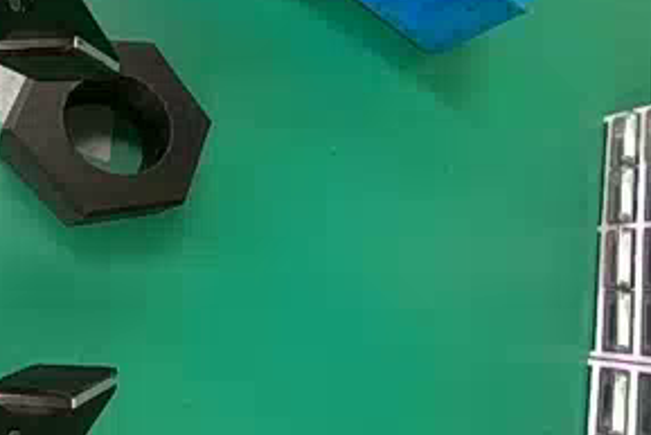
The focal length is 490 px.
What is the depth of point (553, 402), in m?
0.531
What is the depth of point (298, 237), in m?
0.353
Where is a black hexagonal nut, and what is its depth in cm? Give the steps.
Location: (91, 194)
Opposite edges: (24, 178), (197, 102)
Apparent size = sqrt((197 - 24)^2 + (178 - 102)^2) = 189 px
Real size ≈ 9.2 cm
Depth = focal length * real size / apparent size = 490 * 9.2 / 189 = 23.9 cm
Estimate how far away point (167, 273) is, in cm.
29.4
